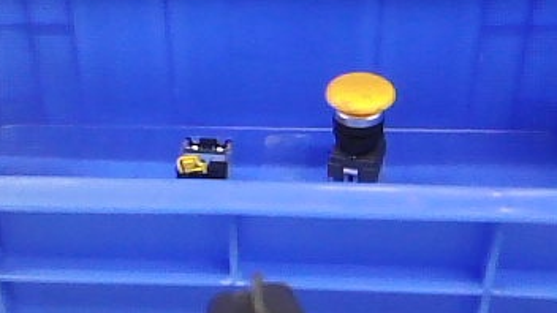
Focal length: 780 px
Query: Grasp planning: width of the yellow button at (359, 95)? A rough figure will do.
Result: 0.04 meters
Query: Estimate how far from the lens the yellow button at (359, 95) is. A rough figure will do.
Result: 0.43 meters
